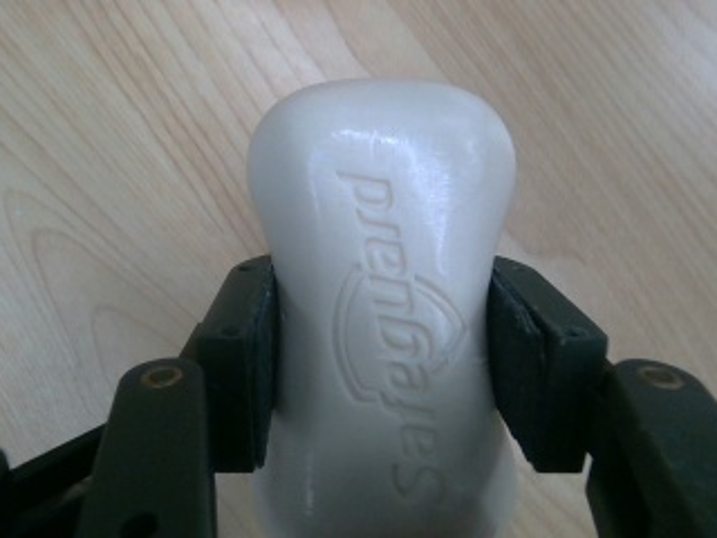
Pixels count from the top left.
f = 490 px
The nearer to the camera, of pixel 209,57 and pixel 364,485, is pixel 364,485.
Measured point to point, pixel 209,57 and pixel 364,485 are 131 mm apart.
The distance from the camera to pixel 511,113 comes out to 156 mm.
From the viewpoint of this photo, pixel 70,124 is 145 mm away.
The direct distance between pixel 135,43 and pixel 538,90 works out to 128 mm.
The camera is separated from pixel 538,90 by 157 mm.
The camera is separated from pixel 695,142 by 161 mm.
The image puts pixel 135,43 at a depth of 148 mm.
